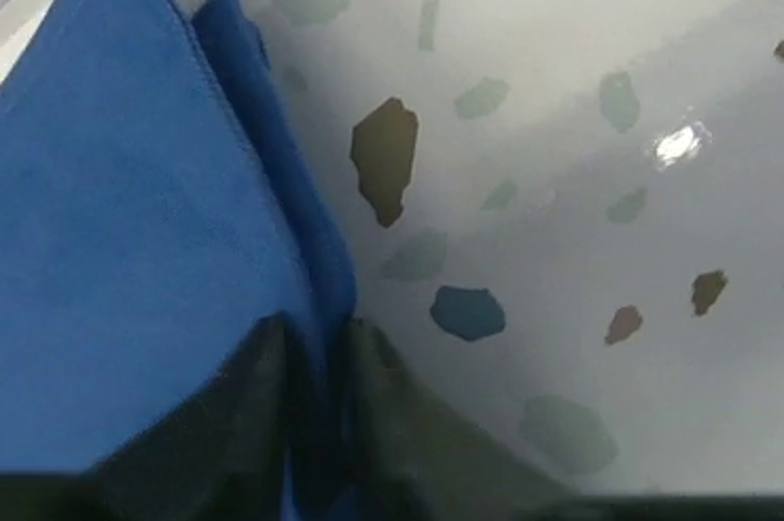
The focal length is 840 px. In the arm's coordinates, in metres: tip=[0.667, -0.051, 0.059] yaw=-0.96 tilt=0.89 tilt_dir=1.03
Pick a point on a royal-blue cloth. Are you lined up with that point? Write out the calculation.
Royal-blue cloth: pixel (123, 214)
Spot straight below the gripper: (338, 329)
Error right in the image: about -0.064 m
Error up in the image: about 0.019 m
Image right, in the arm's axes = (cos(yaw), sin(yaw)) = (cos(-0.96), sin(-0.96)) = (0.574, -0.819)
Image up, in the arm's axes = (-sin(yaw), cos(yaw)) = (0.819, 0.574)
Move = error right * image right + error up * image up = -0.064 * (0.574, -0.819) + 0.019 * (0.819, 0.574) = (-0.021, 0.063) m
Target = tip + move = (0.667, -0.051) + (-0.021, 0.063) = (0.646, 0.012) m
Length of the move = sqrt((-0.021)^2 + 0.063^2) = 0.066 m
Lined up (within 0.02 m)? 0.066 >= 0.02, so no
